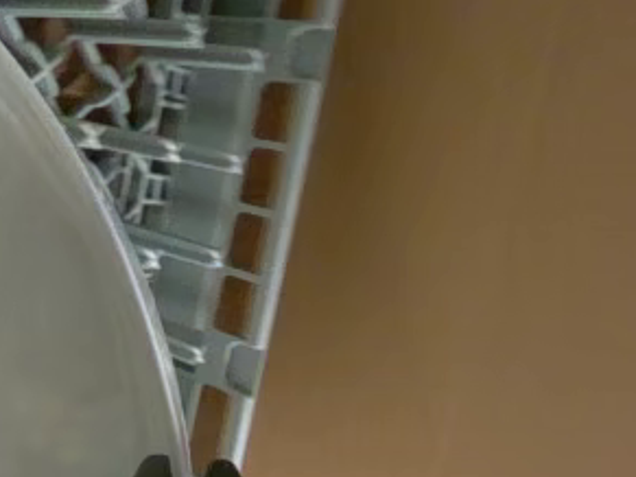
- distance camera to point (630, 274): 49 cm.
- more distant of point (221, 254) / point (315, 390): Point (315, 390).
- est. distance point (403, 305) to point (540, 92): 17 cm.
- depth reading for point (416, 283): 54 cm.
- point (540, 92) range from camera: 51 cm.
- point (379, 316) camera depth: 55 cm.
